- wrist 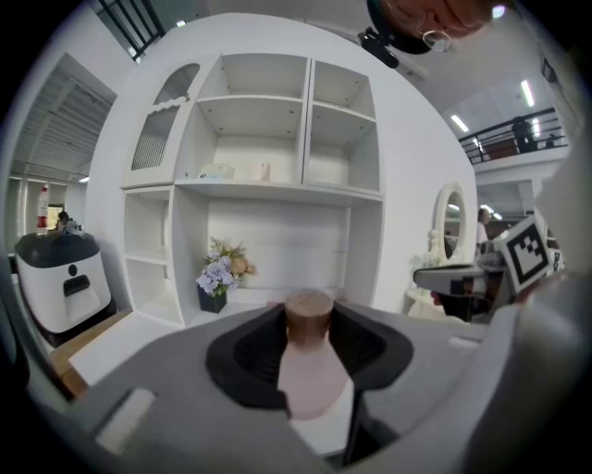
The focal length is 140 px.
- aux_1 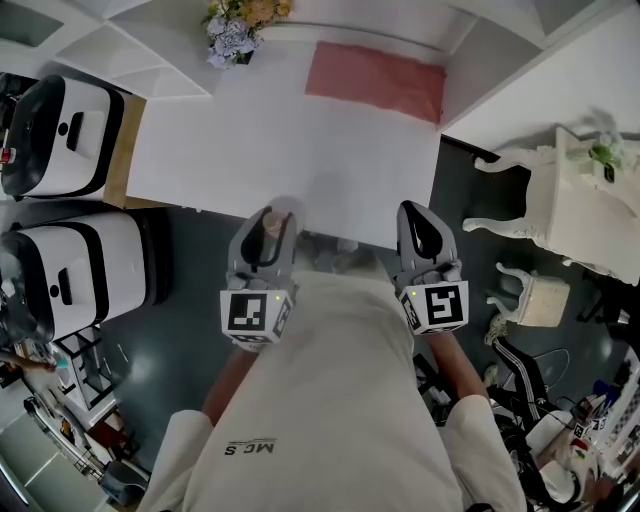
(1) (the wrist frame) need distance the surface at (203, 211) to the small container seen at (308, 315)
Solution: 24.8in
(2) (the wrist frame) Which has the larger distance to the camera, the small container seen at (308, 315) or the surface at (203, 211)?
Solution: the surface at (203, 211)
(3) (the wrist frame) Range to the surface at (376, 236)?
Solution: 18.1in
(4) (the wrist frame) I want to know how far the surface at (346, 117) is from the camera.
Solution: 15.9in
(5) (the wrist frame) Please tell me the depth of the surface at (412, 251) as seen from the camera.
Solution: 29.6in
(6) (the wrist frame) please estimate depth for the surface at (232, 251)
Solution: 22.6in
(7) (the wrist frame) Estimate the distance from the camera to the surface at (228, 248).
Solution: 22.2in
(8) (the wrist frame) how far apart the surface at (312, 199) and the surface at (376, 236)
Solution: 10.9in
